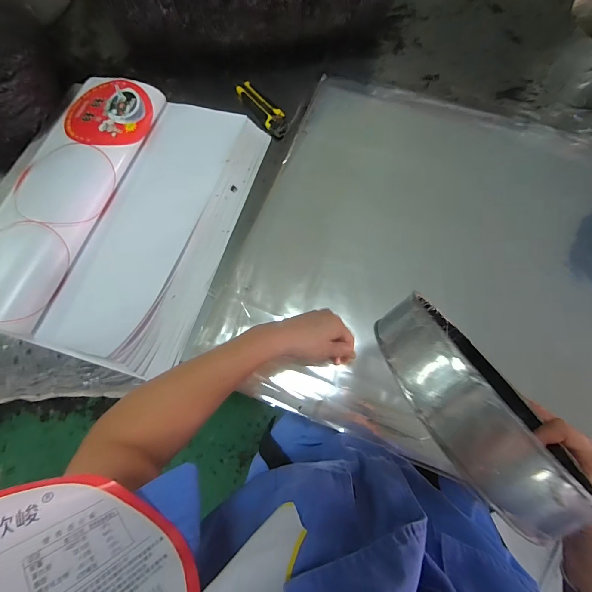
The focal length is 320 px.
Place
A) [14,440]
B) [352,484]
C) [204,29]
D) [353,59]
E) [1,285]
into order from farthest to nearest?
1. [14,440]
2. [353,59]
3. [204,29]
4. [1,285]
5. [352,484]

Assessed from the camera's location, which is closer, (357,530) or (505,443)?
(505,443)

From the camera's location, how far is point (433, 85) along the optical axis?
1.958 feet

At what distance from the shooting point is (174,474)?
24.2cm

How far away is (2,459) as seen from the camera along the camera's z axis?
3.397ft

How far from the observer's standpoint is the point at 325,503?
0.762 feet

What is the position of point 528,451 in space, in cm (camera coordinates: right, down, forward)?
(12.3, 8.2, 16.5)

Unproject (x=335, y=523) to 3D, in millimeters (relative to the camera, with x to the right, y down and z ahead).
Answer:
(28, 156, 223)

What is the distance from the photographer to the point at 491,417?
0.568ft

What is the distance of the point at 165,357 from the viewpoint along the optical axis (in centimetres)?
45.2

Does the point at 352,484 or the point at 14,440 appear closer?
the point at 352,484

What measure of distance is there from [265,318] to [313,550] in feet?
0.896

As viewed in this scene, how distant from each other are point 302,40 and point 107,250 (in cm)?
50.5

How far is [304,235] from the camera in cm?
48.9

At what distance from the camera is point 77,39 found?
64.8cm

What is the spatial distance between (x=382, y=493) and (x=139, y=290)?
0.408m

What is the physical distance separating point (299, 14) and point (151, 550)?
0.718 meters

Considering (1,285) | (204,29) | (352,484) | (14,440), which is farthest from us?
(14,440)

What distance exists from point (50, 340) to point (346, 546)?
1.499ft

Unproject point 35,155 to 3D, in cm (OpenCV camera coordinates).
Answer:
(-41.6, -22.7, 51.9)

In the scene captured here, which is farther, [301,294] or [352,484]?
[301,294]

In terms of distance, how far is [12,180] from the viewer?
51.4cm

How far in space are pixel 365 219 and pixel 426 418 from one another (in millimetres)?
385
